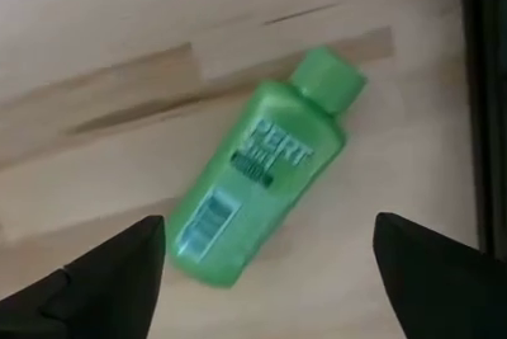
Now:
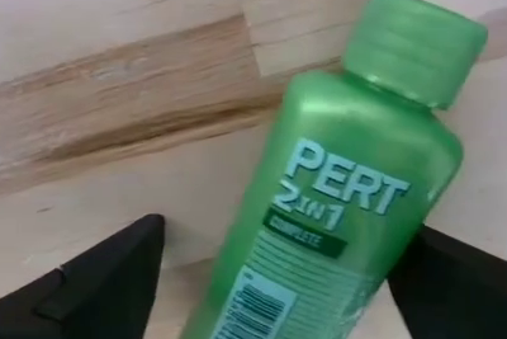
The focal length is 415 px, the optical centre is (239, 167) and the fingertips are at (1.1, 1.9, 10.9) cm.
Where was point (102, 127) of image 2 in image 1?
[104, 113]
